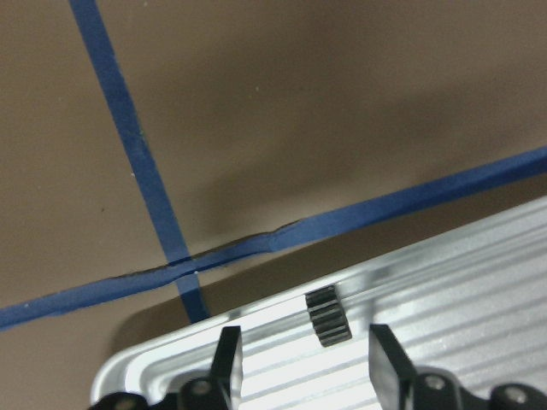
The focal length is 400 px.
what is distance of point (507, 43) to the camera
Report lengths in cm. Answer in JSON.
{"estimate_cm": 14.8}
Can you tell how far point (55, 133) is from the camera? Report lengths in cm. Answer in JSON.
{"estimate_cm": 16.4}
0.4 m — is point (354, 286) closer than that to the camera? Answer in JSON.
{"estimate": true}
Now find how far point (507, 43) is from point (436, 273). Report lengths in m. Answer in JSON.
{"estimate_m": 0.092}
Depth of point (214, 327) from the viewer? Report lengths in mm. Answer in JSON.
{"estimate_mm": 170}
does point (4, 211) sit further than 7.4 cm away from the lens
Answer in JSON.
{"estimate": true}
